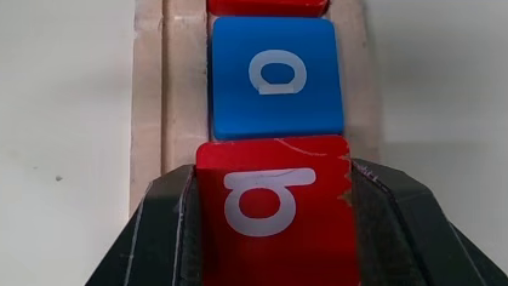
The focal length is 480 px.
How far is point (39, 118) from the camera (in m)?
0.137
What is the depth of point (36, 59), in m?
0.142
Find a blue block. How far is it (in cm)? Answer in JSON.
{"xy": [263, 97], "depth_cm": 12.0}
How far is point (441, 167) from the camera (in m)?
0.135
